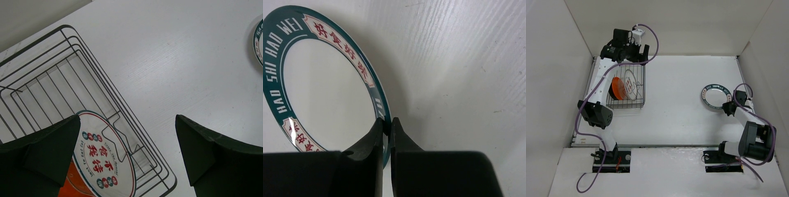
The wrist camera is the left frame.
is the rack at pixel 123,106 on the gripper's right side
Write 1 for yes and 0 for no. 0
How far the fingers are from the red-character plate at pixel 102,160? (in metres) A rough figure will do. About 0.21 m.
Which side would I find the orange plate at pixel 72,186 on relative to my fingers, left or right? Left.
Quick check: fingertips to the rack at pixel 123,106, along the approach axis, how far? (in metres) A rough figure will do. About 0.18 m.
